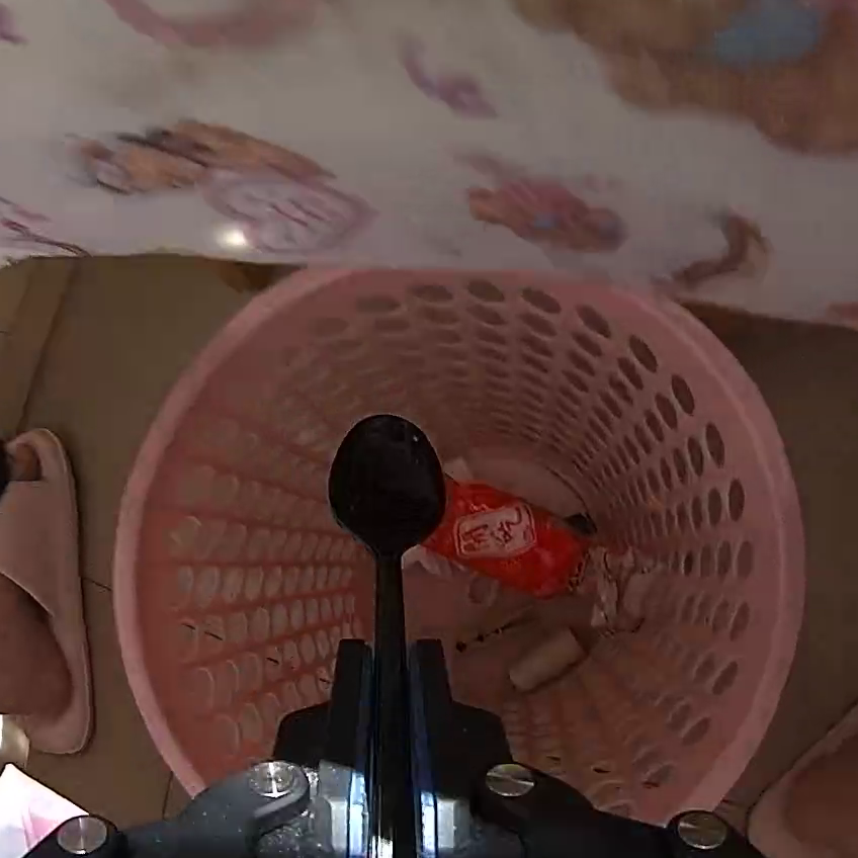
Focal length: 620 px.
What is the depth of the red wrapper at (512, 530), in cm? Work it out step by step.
Physical size ≈ 5.2 cm
Opposite edges: (491, 579), (525, 501)
Size in pixels = √((525 - 491)² + (579 - 501)²) = 85 px
Distance from the camera = focal length × physical size / size in pixels = 620 × 5.2 / 85 = 37.9 cm
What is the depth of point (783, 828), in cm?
31.1
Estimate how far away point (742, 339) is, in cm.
36.9
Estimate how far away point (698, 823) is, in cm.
6.7
